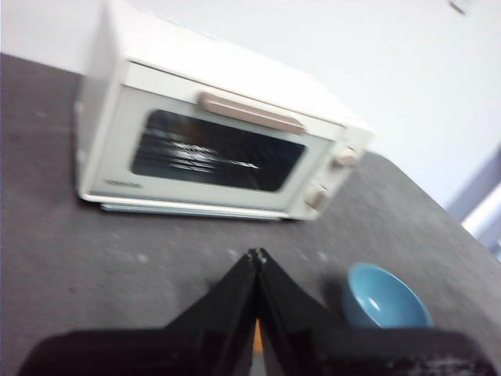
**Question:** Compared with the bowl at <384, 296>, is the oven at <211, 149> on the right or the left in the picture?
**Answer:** left

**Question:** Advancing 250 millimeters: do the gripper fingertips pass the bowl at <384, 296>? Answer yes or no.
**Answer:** No

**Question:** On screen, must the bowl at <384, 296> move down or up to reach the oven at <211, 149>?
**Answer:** up

